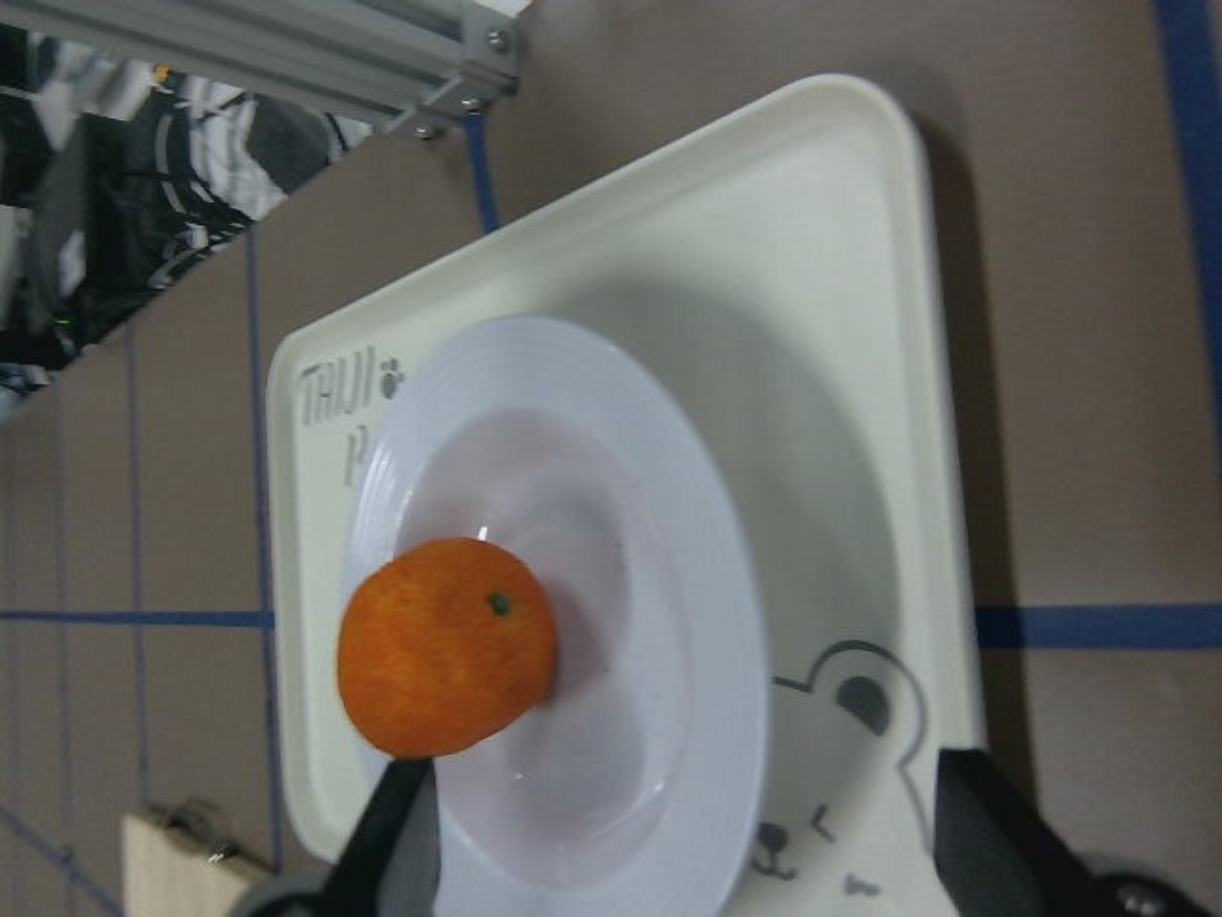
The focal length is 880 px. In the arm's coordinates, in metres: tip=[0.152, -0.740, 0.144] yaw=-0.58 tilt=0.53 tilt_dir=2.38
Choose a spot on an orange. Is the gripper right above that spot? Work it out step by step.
Orange: pixel (447, 635)
Spot straight below the gripper: (835, 668)
Error right in the picture ≈ -0.112 m
Error up in the picture ≈ 0.004 m
Picture right, in the arm's axes = (cos(yaw), sin(yaw)) = (cos(-0.58), sin(-0.58)) = (0.836, -0.548)
Picture up, in the arm's axes = (-sin(yaw), cos(yaw)) = (0.548, 0.836)
Move = error right × picture right + error up × picture up = -0.112 × (0.836, -0.548) + 0.004 × (0.548, 0.836) = (-0.091, 0.065) m
Target = tip + move = (0.152, -0.740) + (-0.091, 0.065) = (0.061, -0.675) m
Distance to move = √((-0.091)² + 0.065²) = 0.112 m
Lined up (within 0.02 m)? 0.112 ≥ 0.02, so no
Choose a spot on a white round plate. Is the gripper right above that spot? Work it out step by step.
White round plate: pixel (531, 440)
Spot straight below the gripper: (835, 668)
Error right in the picture ≈ -0.101 m
Error up in the picture ≈ 0.064 m
Picture right, in the arm's axes = (cos(yaw), sin(yaw)) = (cos(-0.58), sin(-0.58)) = (0.836, -0.548)
Picture up, in the arm's axes = (-sin(yaw), cos(yaw)) = (0.548, 0.836)
Move = error right × picture right + error up × picture up = -0.101 × (0.836, -0.548) + 0.064 × (0.548, 0.836) = (-0.049, 0.109) m
Target = tip + move = (0.152, -0.740) + (-0.049, 0.109) = (0.103, -0.631) m
Distance to move = √((-0.049)² + 0.109²) = 0.120 m
Lined up (within 0.02 m)? 0.120 ≥ 0.02, so no
